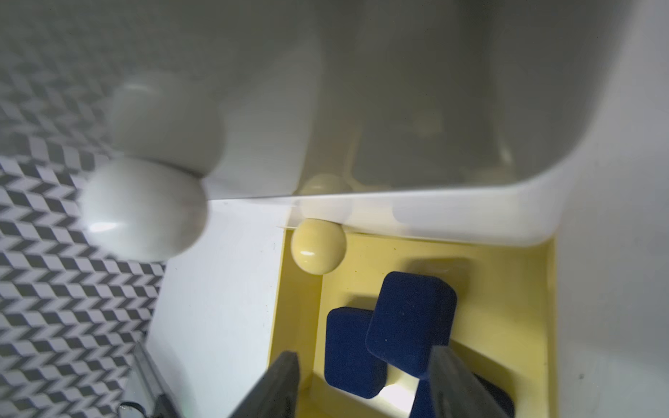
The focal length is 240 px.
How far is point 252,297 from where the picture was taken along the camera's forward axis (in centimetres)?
33.0

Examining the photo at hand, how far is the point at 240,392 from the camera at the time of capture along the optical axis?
0.30 meters

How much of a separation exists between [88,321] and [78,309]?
0.097 ft

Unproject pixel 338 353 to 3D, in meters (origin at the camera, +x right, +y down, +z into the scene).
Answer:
(0.004, 0.112, 0.195)

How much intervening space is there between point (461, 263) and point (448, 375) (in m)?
0.12

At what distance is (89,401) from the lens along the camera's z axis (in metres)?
0.52

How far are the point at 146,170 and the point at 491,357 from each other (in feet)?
0.65

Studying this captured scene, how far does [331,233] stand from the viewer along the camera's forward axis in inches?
4.65

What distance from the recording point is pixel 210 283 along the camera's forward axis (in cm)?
41.3

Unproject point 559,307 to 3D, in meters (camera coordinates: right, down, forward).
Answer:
(0.136, 0.055, 0.135)

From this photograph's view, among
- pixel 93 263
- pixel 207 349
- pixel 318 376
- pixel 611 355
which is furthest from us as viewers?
pixel 93 263

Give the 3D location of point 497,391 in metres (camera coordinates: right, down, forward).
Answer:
(0.099, 0.104, 0.137)

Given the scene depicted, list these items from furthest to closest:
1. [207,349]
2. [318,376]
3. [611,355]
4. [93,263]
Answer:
[93,263] > [207,349] > [318,376] > [611,355]

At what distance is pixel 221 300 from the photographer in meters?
0.38

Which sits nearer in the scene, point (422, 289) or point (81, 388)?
point (422, 289)

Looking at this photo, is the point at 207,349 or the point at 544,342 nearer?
the point at 544,342

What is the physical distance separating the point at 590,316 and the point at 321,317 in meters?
0.20

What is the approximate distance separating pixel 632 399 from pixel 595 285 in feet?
0.18

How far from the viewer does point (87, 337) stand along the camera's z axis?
507mm

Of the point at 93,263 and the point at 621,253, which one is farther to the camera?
the point at 93,263

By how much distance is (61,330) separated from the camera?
1.579ft

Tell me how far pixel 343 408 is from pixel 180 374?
1.159 feet

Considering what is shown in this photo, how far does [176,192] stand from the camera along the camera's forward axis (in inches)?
2.71
